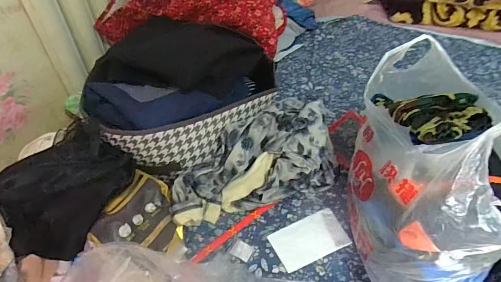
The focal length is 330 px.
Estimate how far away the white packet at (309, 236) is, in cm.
65.0
